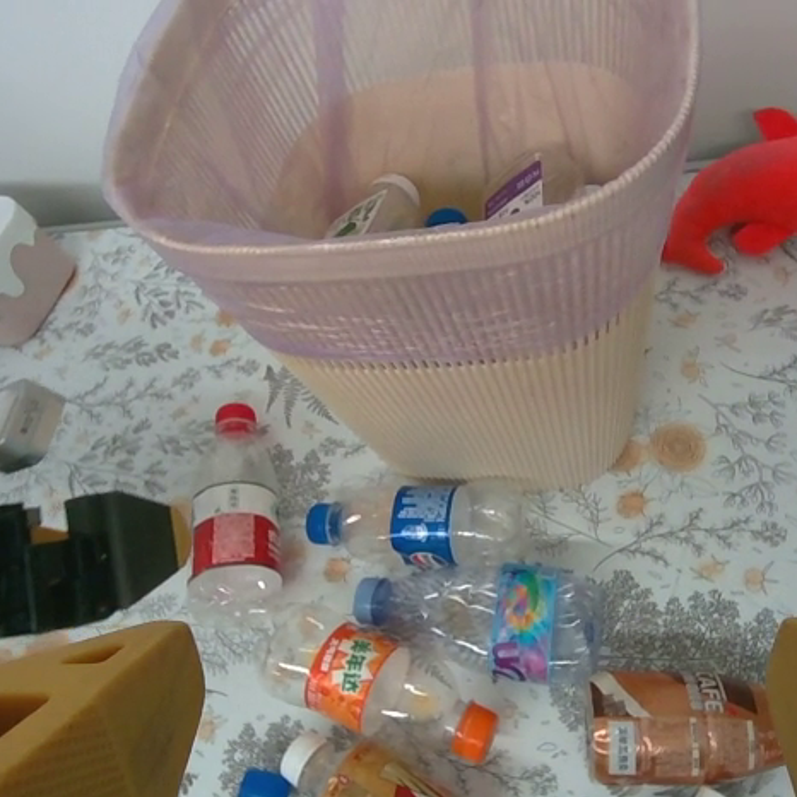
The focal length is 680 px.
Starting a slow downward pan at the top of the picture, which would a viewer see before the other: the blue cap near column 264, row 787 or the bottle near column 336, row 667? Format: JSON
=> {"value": "the bottle"}
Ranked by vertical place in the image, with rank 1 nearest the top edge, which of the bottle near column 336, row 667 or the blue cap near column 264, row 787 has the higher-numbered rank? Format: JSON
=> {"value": "the blue cap"}
